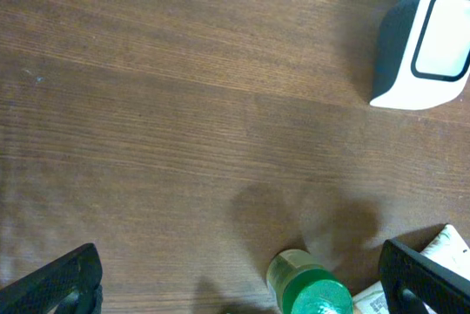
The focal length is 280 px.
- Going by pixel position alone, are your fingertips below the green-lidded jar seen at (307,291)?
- No.
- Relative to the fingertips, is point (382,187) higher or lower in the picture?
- Higher.
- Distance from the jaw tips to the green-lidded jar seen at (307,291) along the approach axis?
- 11.6 centimetres.
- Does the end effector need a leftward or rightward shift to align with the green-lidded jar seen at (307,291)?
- Right.
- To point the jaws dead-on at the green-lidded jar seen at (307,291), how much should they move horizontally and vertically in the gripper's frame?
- Right by 6.3 centimetres / down by 16.3 centimetres.
